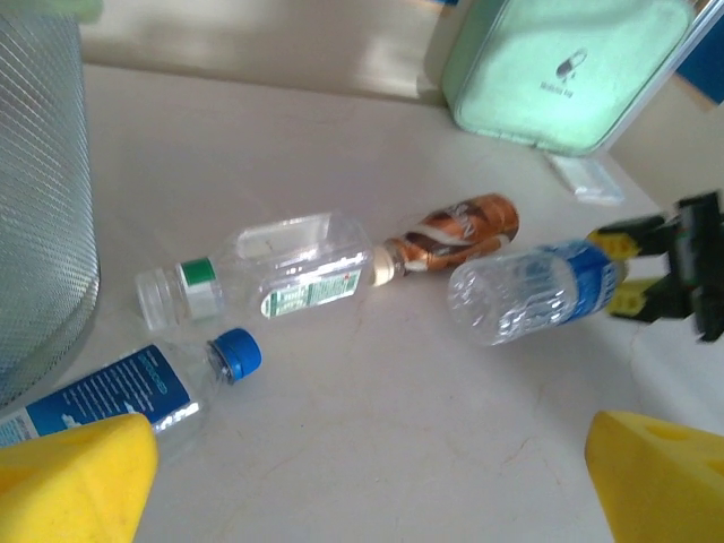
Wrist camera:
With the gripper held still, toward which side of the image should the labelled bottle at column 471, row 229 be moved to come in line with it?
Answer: Left
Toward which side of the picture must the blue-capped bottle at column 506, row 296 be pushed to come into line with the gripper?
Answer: Left
